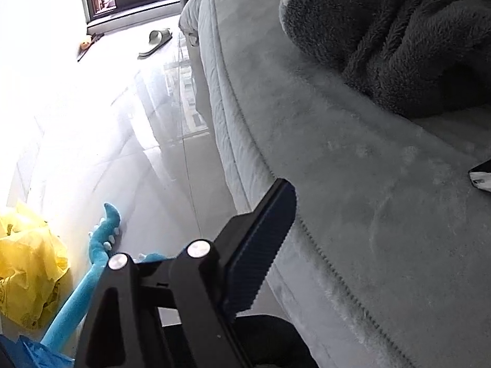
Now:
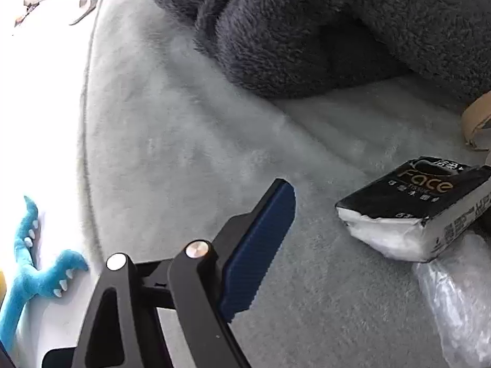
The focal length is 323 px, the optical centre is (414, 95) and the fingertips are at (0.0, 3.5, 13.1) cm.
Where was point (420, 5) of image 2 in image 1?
out of view
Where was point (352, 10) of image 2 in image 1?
[465, 60]
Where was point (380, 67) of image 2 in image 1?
[476, 96]
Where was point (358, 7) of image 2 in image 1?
[470, 58]
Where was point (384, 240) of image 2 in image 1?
out of view
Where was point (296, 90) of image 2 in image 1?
[425, 111]
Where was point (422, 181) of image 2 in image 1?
out of view
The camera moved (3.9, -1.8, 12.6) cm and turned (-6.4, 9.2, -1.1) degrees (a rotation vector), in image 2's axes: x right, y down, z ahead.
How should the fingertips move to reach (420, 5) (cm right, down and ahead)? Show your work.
In image 1: out of view, so can't triangulate
Depth by eye ≈ 18.5 cm
Right of the camera ≈ 0.3 cm
Down from the camera ≈ -5.3 cm
Offset = (right, down, depth) − fingertips = (0.3, -5.3, 18.5) − (0.0, 3.5, 13.1) = (0.3, -8.8, 5.4) cm
Is that point where the fingertips would close? no
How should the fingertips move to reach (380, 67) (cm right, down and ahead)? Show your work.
In image 1: (476, 96)
Lens distortion: small
Corrected for the turn = (476, 96) rotated by (6.4, -9.2, 1.1) degrees = (424, 61)
Shift in x = 424 − 380 = 44 px
Pixels from centre = 424 − 414 = 10 px
Depth = (focal length × move right − pixels from centre × move ahead) ÷ shift = (323 × 3.9 − 10 × 12.6) ÷ 44 = (1259.7 − 126) ÷ 44 = 1133.7 ÷ 44 = 25.8 cm
Right of the camera = (x − centre x) × depth ÷ focal length = (380 − 414) × 25.8 ÷ 323 = -2.7 cm
Down from the camera = (y − centre y) × depth ÷ focal length = (67 − 95) × 25.8 ÷ 323 = -2.2 cm
Offset = (right, down, depth) − fingertips = (-2.7, -2.2, 25.8) − (0.0, 3.5, 13.1) = (-2.7, -5.7, 12.7) cm
Is that point where the fingertips would close? no
